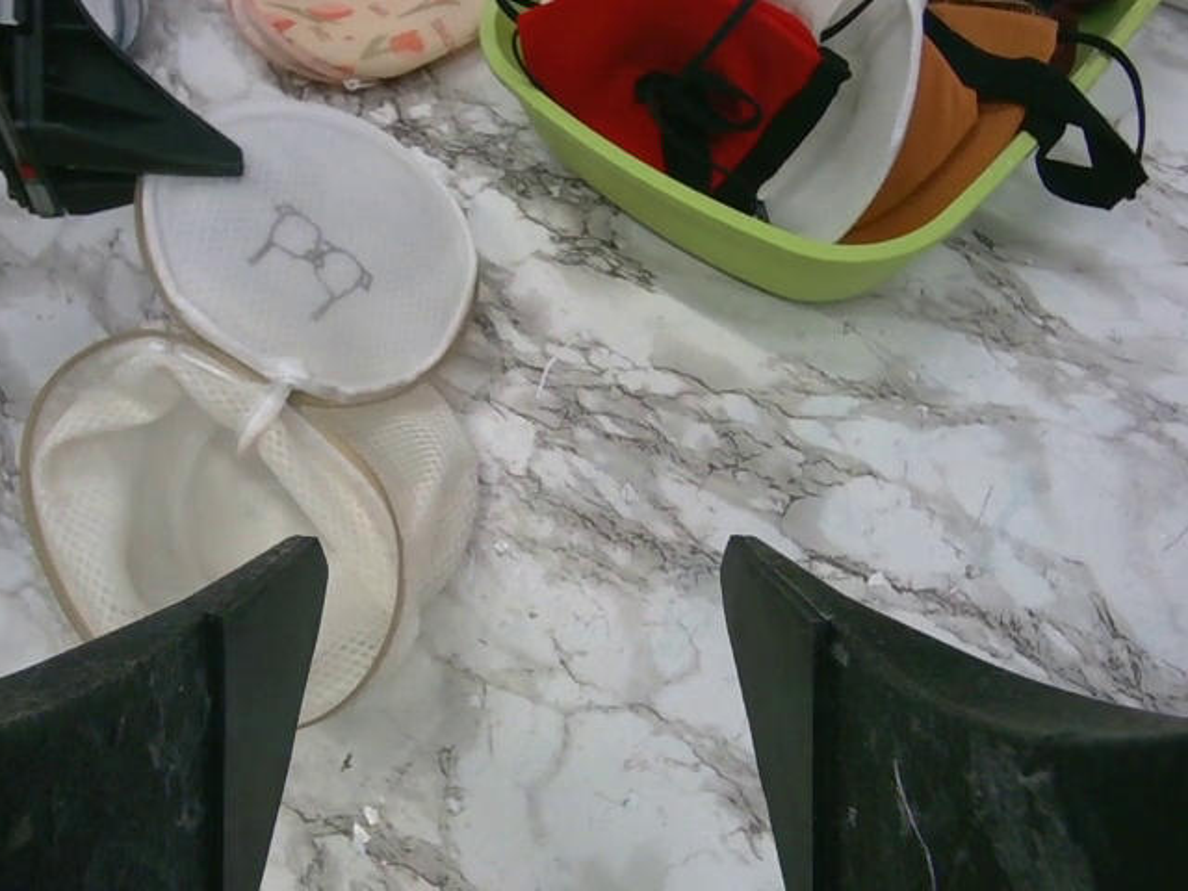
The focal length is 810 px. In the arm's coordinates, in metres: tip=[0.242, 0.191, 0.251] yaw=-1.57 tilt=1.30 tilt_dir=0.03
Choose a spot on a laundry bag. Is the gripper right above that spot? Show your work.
Laundry bag: pixel (234, 435)
Spot straight below the gripper: (599, 701)
Gap right in the picture ≈ -0.154 m
Gap up in the picture ≈ 0.108 m
Picture right, in the arm's axes = (cos(yaw), sin(yaw)) = (cos(-1.57), sin(-1.57)) = (0.001, -1.000)
Picture up, in the arm's axes = (-sin(yaw), cos(yaw)) = (1.000, 0.001)
Move = gap right · picture right + gap up · picture up = -0.154 · (0.001, -1.000) + 0.108 · (1.000, 0.001) = (0.108, 0.154) m
Goal = tip + move = (0.242, 0.191) + (0.108, 0.154) = (0.350, 0.345) m
Length of the move = √(0.108² + 0.154²) = 0.188 m
Lined up (within 0.02 m)? 0.188 ≥ 0.02, so no
